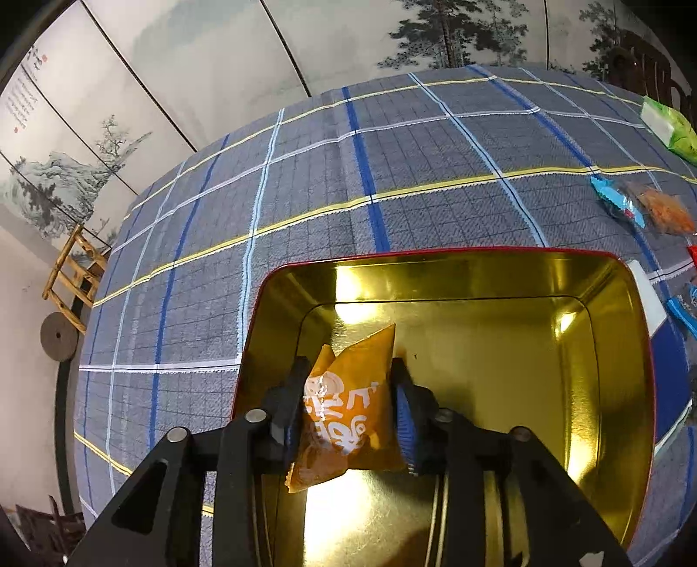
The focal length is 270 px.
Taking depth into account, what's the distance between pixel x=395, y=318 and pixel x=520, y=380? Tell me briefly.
Somewhere around 76 mm.
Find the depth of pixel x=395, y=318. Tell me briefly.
Looks like 144 mm.
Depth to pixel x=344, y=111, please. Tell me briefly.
275 mm, roughly.
